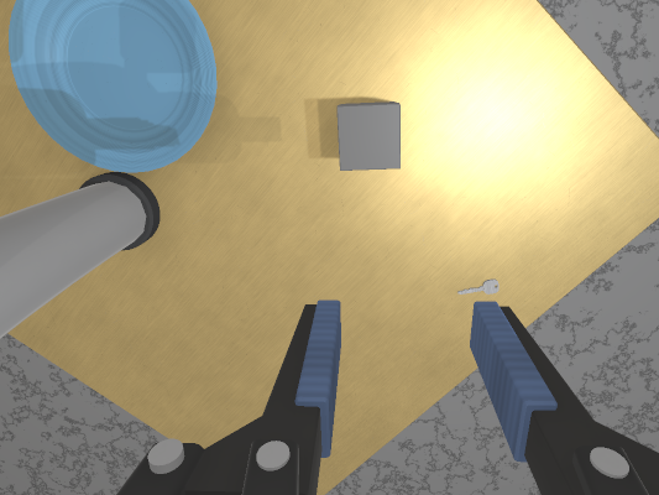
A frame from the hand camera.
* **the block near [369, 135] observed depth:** 0.376m
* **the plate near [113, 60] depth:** 0.444m
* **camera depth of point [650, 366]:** 1.412m
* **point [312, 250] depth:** 0.505m
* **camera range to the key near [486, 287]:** 0.501m
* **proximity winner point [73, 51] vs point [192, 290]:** point [73, 51]
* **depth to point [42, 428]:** 1.710m
